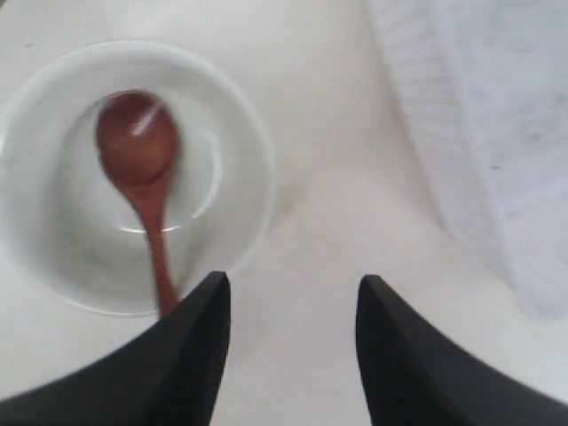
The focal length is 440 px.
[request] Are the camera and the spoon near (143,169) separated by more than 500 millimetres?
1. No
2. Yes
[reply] 1
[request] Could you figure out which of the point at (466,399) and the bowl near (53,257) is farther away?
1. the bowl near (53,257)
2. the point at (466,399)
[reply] 1
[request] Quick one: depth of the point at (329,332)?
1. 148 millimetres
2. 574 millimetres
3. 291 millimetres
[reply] 3
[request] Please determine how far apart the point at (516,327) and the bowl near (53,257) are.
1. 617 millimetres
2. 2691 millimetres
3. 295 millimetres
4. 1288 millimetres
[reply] 3
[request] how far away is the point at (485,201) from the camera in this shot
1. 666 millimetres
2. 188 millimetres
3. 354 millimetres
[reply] 2
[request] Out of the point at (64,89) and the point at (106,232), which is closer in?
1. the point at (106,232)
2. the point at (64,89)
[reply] 2
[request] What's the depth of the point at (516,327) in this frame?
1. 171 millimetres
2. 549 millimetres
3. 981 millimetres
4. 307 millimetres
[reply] 4
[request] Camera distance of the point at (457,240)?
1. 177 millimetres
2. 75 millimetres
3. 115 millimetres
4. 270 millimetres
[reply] 4
